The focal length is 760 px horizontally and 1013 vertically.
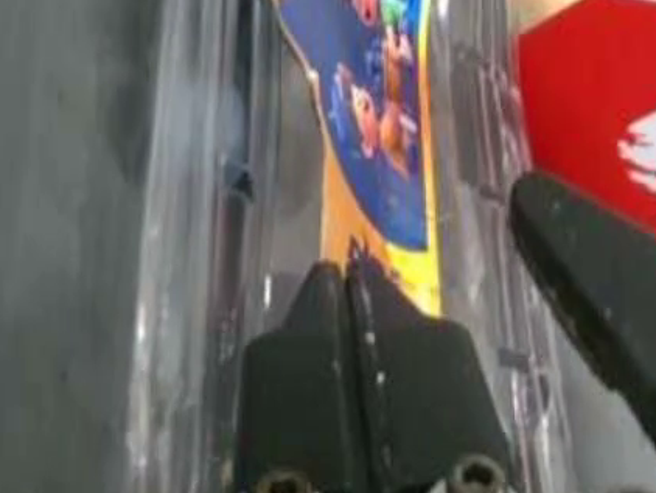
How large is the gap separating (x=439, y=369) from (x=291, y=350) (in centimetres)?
2.3

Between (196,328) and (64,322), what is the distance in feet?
0.12

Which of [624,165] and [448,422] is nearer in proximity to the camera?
[448,422]

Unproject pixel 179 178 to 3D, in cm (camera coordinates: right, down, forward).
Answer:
(-3.2, -1.1, 16.2)

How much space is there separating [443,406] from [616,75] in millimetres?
235

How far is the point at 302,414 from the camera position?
0.360 feet

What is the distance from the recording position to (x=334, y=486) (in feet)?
0.32

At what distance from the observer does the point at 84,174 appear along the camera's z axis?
13.3 cm

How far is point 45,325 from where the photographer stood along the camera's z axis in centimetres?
11.8

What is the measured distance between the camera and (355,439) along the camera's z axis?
10.7 cm

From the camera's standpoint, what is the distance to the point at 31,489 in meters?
0.11

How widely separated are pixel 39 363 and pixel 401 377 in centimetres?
5.6

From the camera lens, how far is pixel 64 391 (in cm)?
11.8

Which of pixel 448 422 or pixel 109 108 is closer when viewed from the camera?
pixel 448 422

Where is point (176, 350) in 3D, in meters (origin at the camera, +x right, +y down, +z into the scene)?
(-0.030, 0.015, 0.149)

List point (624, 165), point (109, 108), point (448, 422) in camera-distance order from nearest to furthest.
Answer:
1. point (448, 422)
2. point (109, 108)
3. point (624, 165)

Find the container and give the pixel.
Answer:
[345,45]

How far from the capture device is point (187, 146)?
16.5 centimetres
